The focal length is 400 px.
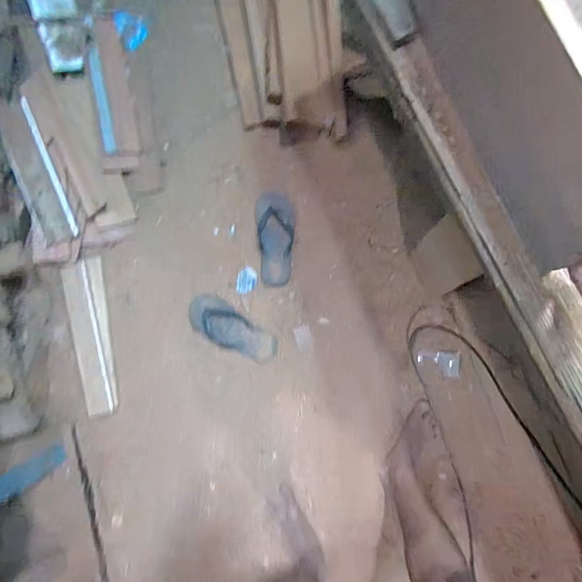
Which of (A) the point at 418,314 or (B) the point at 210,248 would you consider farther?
(B) the point at 210,248

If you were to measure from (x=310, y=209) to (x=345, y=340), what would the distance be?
398 mm

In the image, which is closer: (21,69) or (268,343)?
(268,343)

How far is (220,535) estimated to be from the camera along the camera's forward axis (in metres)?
1.127

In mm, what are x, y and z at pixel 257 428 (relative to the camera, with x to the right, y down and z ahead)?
(-95, 388, 1115)

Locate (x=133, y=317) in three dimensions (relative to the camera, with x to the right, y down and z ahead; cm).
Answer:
(-47.9, 7.9, 120.4)

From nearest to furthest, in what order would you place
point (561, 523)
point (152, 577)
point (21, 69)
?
point (561, 523) → point (152, 577) → point (21, 69)

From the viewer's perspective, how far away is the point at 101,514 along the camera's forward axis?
1120 millimetres

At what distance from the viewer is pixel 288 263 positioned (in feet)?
3.812

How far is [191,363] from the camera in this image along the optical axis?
46.01 inches

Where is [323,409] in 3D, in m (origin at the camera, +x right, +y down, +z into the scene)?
(0.092, 0.336, 1.126)

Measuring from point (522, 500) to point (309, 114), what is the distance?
46.96 inches

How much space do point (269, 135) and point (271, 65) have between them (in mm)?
193

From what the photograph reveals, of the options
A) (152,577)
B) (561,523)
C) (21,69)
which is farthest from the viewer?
(21,69)

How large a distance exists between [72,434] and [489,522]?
45.66 inches

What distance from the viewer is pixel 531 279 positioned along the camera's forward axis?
519 mm

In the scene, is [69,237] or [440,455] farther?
[69,237]

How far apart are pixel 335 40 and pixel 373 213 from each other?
0.483 metres

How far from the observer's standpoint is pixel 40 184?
1.187 meters

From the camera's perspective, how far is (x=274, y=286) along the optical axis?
3.805 ft

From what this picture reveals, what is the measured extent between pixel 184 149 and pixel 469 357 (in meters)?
1.046

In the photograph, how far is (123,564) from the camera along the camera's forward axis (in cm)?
112.4

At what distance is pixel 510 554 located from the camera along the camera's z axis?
3.411 feet
